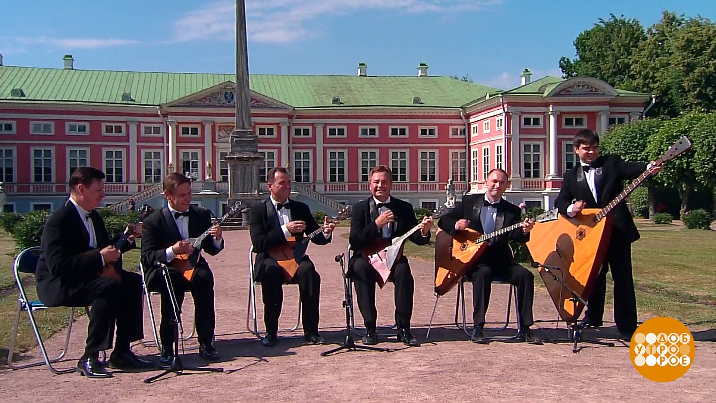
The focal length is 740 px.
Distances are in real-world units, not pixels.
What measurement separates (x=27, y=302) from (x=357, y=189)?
126 feet

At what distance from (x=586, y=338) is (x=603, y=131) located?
3461 cm

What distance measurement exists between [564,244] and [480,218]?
32.6 inches

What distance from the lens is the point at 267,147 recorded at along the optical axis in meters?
43.2

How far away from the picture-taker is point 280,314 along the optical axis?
330 inches

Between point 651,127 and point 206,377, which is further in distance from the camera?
point 651,127

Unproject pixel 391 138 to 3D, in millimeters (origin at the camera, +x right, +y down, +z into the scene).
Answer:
(1975, -3738, 44250)

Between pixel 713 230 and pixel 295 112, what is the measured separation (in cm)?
2467

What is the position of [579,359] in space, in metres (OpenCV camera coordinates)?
(1.82, 1.29, 6.05)

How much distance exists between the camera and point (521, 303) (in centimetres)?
695

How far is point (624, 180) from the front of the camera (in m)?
7.15

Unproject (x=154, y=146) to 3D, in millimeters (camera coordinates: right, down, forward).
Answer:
(-11757, -3206, 42812)

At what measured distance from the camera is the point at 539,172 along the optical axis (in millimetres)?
40531

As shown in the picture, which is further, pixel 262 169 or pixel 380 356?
pixel 262 169

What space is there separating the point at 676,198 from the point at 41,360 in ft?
126

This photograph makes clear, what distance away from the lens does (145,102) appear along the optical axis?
43.7 metres

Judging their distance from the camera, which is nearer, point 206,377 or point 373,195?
point 206,377

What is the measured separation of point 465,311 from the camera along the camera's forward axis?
8430mm

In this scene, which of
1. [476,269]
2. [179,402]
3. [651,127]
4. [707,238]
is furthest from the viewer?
[651,127]

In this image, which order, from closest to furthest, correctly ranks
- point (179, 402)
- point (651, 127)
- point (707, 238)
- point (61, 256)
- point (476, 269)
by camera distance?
point (179, 402) → point (61, 256) → point (476, 269) → point (707, 238) → point (651, 127)

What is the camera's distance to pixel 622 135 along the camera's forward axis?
35.7m

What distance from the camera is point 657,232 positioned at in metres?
25.3

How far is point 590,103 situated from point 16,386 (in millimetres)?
37715
